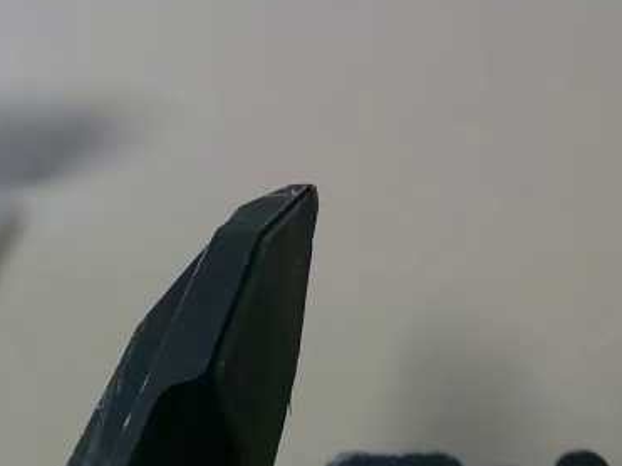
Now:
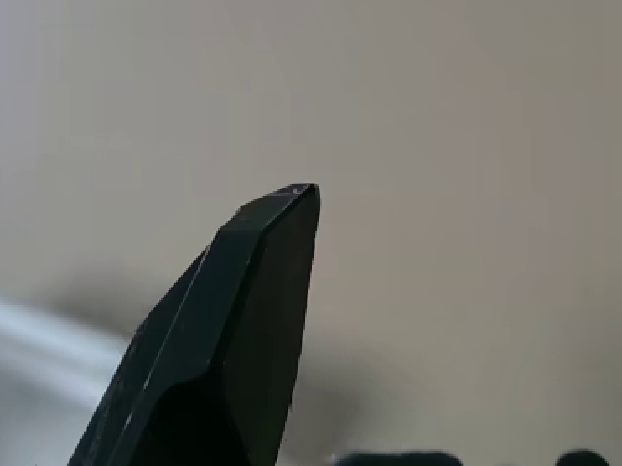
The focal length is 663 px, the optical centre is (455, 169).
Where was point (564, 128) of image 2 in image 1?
[267, 78]
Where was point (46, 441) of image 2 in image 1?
out of view
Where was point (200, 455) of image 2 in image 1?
on the gripper
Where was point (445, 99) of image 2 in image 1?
[140, 32]
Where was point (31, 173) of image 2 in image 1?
out of view
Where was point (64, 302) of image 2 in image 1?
out of view
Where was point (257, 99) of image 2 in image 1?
out of view
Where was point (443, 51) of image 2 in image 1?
out of view
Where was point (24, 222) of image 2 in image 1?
out of view
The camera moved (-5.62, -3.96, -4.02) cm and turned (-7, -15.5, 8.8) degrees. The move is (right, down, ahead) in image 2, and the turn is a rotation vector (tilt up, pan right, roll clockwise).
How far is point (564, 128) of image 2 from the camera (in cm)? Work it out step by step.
Match in image 1: (267, 78)
Lens distortion: small
With the camera's turn undone = (267, 78) rotated by (7, 15.5, -8.8) degrees = (431, 15)
Disparity in x = 431 - 564 = -133 px
Pixels from centre = 431 - 455 = -24 px
Depth = (focal length * move right - pixels from centre * move ahead) / disparity = (663 * (-5.62) - (-24) * (-4.02)) / (-133) = (-3726.06 - 96.48) / (-133) = -3822.54 / (-133) = 28.7 cm
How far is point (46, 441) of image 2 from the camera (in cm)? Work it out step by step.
Match in image 1: out of view, so can't triangulate
Depth ~ 28.2 cm
